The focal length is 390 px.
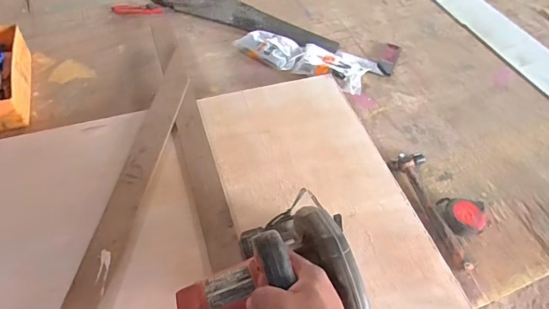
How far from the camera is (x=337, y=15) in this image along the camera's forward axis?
1127mm

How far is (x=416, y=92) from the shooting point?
3.135ft

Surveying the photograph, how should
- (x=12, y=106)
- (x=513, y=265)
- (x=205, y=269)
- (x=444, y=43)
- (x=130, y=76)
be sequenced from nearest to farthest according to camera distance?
(x=205, y=269) → (x=513, y=265) → (x=12, y=106) → (x=130, y=76) → (x=444, y=43)

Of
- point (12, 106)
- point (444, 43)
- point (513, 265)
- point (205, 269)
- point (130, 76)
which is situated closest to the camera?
point (205, 269)

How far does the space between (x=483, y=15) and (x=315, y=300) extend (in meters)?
1.17

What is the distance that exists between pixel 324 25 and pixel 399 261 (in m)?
0.71

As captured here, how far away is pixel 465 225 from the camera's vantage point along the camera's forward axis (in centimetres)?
70.4

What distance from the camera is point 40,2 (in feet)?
3.48

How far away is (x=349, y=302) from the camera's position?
43.8cm

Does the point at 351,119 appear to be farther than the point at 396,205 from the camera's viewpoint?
Yes

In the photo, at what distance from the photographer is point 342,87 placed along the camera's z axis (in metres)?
0.92

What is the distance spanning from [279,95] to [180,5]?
453 mm

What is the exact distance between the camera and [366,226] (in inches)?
26.41

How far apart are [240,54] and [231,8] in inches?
7.07

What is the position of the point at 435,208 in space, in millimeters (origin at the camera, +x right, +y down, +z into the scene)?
(299, 100, 730)

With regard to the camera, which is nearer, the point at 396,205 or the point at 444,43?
the point at 396,205

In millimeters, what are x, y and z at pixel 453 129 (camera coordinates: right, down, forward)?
(406, -56, 888)

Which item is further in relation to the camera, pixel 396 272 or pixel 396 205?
pixel 396 205

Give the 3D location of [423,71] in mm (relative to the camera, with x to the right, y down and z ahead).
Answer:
(383, -214, 1006)

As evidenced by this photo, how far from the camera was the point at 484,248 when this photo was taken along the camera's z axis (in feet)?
2.32

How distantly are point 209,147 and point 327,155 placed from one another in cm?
22.9

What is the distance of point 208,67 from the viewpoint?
971mm

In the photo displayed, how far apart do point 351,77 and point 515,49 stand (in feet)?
1.83
